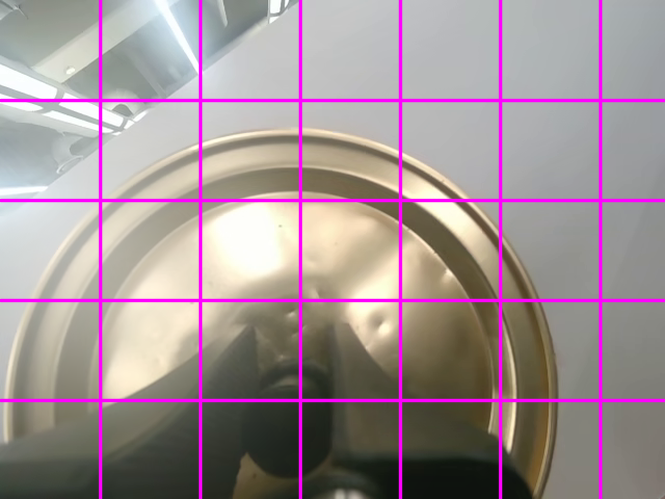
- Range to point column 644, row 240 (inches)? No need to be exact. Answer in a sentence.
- The depth is 19 inches.
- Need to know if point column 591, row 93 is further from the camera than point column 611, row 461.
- no
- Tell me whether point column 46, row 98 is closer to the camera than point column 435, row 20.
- no
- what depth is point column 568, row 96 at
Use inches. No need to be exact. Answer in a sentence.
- That's 17 inches.
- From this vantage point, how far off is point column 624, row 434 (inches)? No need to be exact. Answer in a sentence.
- It's 21 inches away.
